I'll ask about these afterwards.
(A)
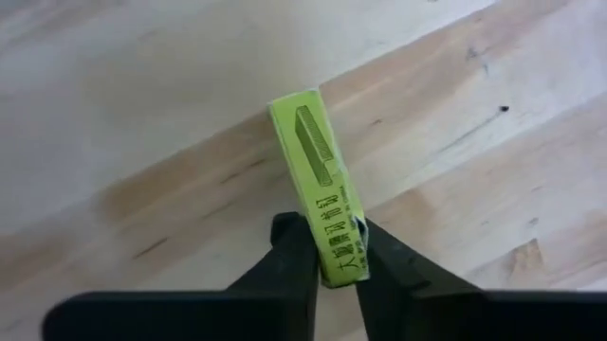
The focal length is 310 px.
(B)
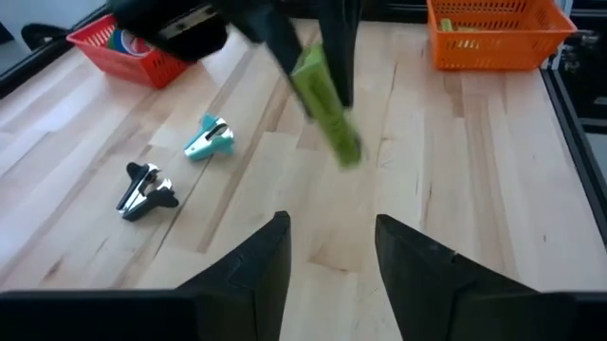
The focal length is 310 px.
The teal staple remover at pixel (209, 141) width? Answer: 4.3 cm
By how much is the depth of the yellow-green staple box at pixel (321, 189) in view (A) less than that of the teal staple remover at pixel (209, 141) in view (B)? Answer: 25.1 cm
